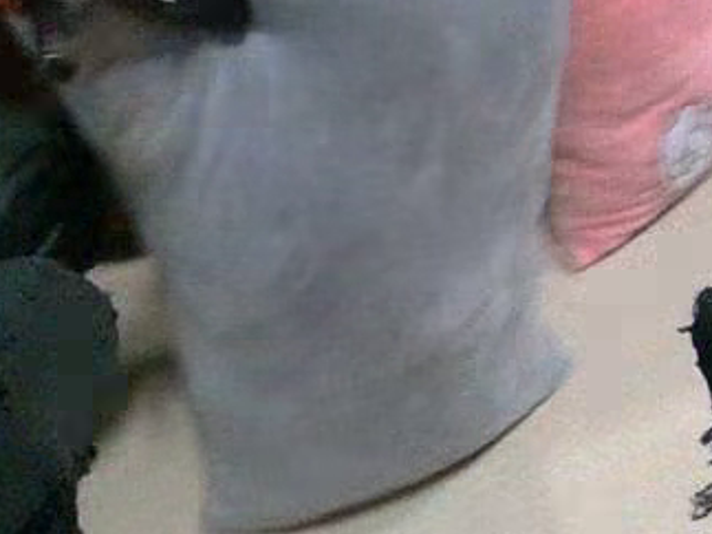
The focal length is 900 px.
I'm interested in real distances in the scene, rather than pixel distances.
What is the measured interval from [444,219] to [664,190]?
10.61 inches

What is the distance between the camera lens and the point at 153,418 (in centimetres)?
66.9

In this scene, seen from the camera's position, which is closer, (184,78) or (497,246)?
(184,78)

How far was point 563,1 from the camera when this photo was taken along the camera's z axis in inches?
18.96

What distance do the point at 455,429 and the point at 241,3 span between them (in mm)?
324

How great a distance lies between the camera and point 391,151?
454mm

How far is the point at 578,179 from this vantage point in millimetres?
659

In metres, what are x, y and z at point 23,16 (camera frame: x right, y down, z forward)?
(-0.135, -0.101, 0.357)

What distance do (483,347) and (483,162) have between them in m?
0.133

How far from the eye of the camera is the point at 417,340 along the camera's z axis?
53.1 cm

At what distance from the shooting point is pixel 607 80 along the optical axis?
60.4 cm

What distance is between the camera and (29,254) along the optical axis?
41.7cm

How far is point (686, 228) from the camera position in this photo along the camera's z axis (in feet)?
2.387

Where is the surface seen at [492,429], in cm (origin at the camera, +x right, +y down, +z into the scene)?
(9.1, 11.0, 62.1)

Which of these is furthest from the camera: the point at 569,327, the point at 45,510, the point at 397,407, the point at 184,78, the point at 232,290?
the point at 569,327

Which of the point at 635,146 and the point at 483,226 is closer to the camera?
the point at 483,226

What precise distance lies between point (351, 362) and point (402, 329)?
3.5cm

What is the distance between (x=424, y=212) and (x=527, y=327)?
170 mm

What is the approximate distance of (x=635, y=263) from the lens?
2.337 ft

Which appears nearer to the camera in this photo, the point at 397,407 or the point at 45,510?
the point at 45,510

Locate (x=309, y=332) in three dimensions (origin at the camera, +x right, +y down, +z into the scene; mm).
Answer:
(-26, 36, 497)

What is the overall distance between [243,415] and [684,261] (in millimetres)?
382

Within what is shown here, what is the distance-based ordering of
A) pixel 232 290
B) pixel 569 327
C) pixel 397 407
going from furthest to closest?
pixel 569 327, pixel 397 407, pixel 232 290
